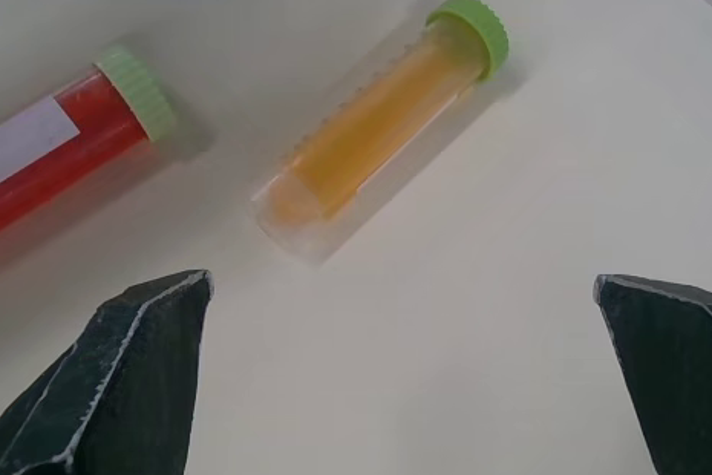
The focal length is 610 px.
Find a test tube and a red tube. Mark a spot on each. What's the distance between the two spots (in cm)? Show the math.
Test tube: pixel (461, 48), depth ≈ 24.0 cm
Red tube: pixel (111, 129), depth ≈ 20.4 cm
Difference in the image plane ≈ 13.0 cm
Depth difference = 24.0 - 20.4 = 3.6 cm
Distance = √(difference in the image plane² + depth difference²) = √(13.0² + 3.6²) = 13.5 cm
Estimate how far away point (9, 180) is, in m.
0.191
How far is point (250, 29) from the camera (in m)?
0.249
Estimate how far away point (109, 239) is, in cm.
21.1
